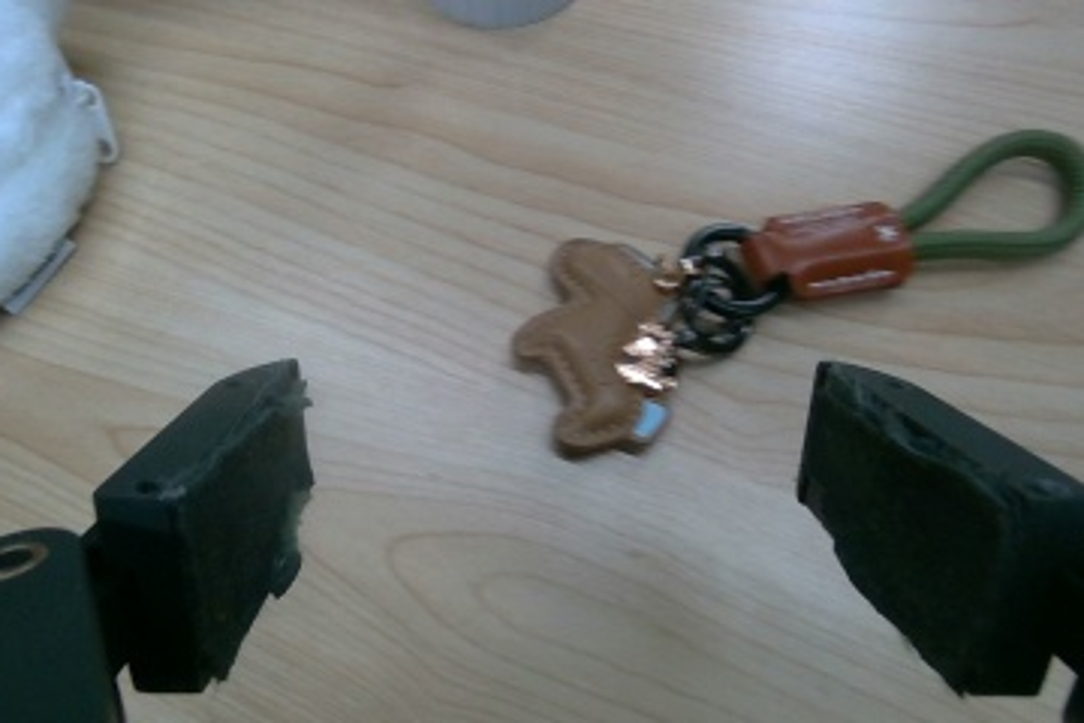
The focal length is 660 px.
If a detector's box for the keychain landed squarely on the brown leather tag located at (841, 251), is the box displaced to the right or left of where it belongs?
right

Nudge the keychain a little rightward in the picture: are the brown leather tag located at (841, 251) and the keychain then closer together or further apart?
closer together

